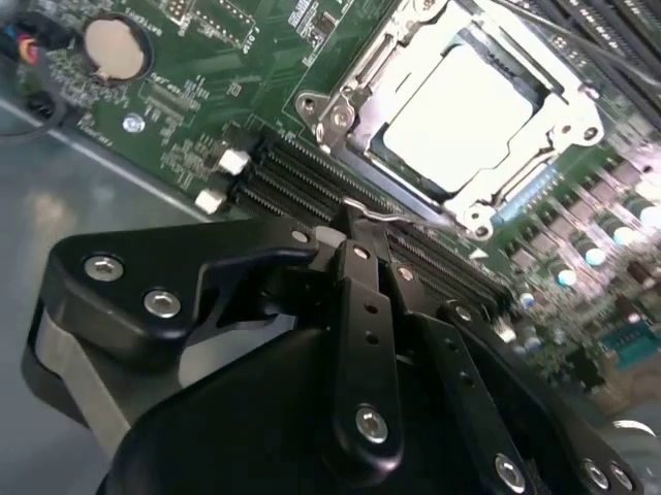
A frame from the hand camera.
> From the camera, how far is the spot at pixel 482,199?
I'd estimate 17.1cm.
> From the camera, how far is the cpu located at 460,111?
I'd estimate 14.9cm.
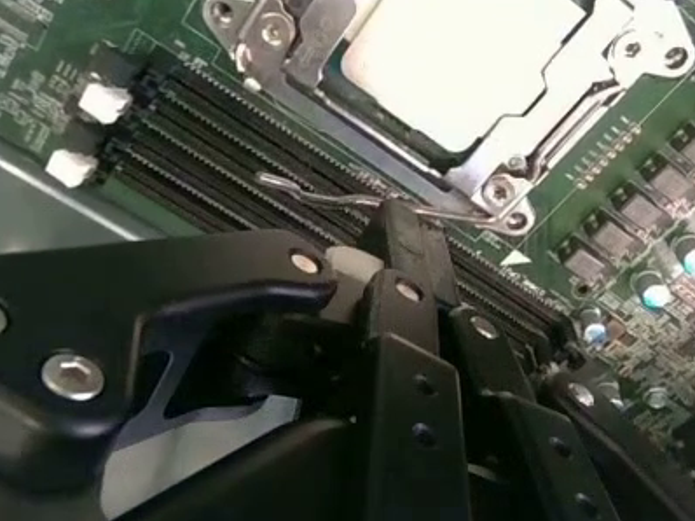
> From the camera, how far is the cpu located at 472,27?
I'd estimate 16.0cm.
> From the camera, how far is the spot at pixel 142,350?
I'd estimate 8.5cm.
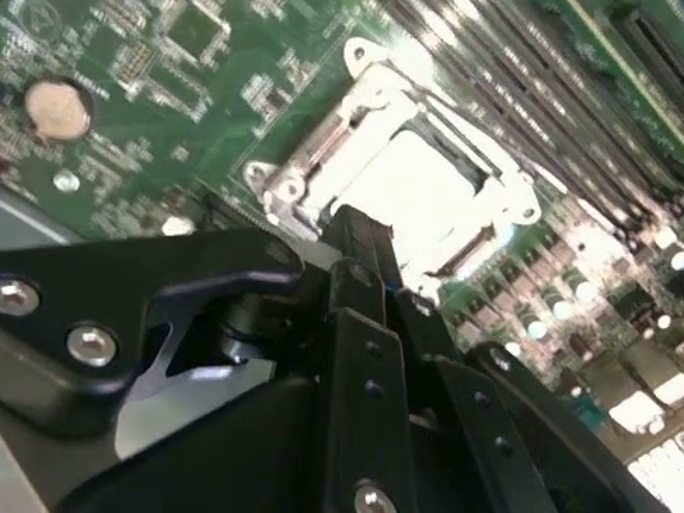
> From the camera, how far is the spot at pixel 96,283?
I'd estimate 8.0cm.
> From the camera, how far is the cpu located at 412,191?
I'd estimate 21.1cm.
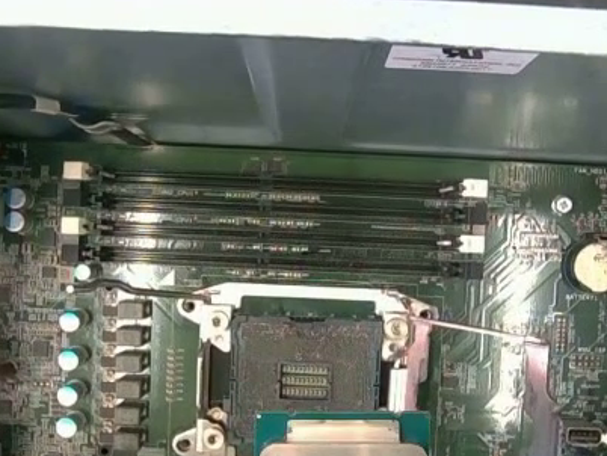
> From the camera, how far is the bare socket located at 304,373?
I'd estimate 23.4cm.
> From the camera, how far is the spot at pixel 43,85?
I'd estimate 17.9cm.
